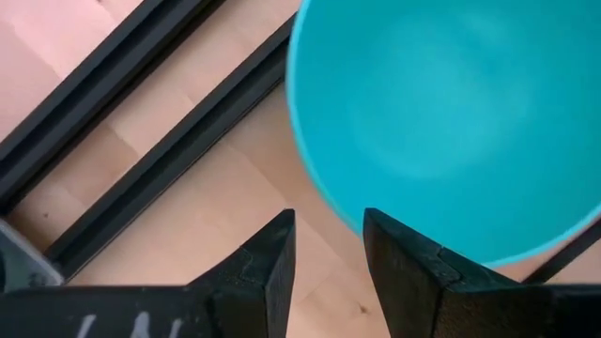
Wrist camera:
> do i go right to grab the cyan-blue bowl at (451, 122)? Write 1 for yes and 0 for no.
1
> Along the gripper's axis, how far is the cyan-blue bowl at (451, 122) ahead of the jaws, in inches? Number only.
3.3
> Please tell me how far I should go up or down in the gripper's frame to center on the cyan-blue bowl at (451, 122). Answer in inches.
up: 0.8
